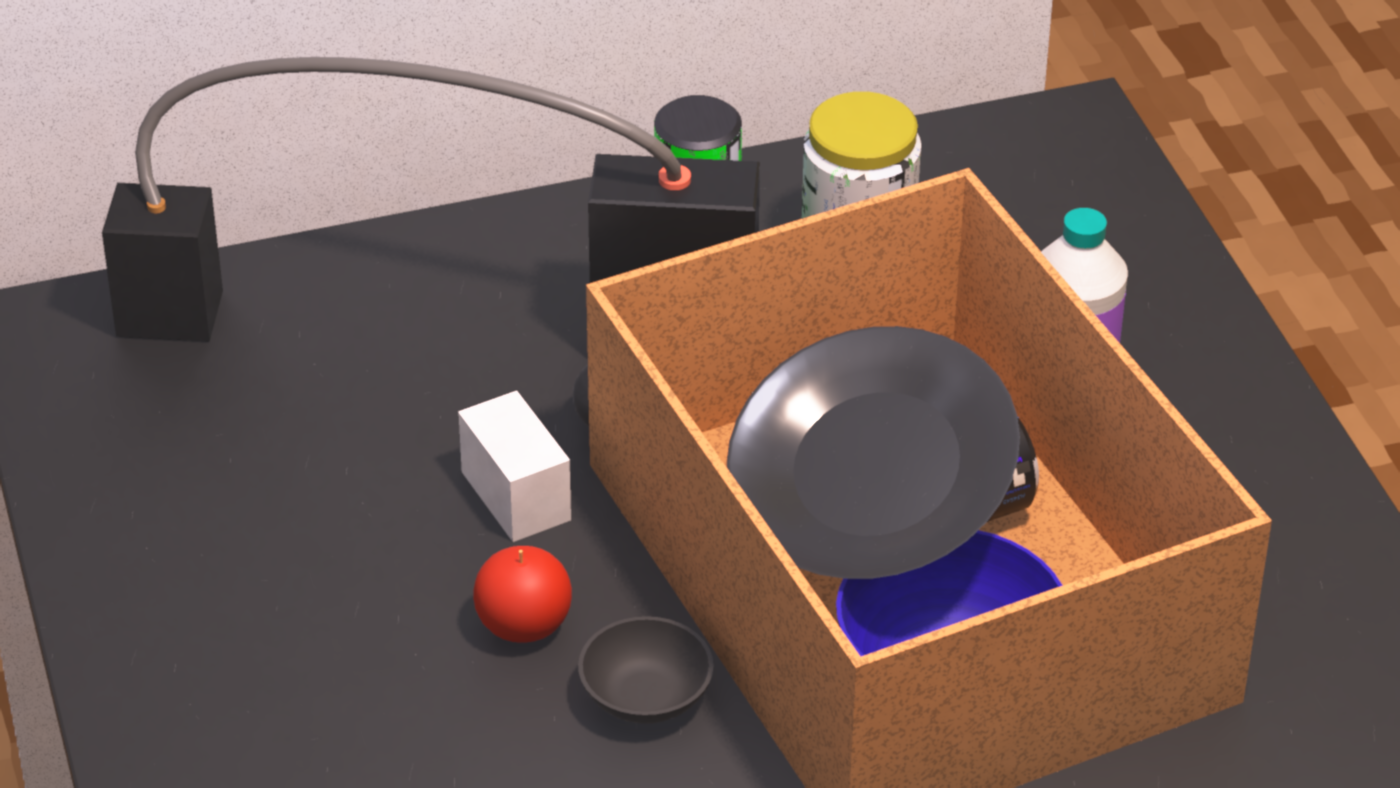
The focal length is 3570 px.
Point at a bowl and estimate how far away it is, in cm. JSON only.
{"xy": [645, 669], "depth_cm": 241.0}
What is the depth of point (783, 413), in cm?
246.6
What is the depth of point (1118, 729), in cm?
235.1
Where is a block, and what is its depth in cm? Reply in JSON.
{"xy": [515, 466], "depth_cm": 247.8}
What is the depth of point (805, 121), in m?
3.053
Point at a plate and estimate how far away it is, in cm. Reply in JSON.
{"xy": [876, 450], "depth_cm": 244.2}
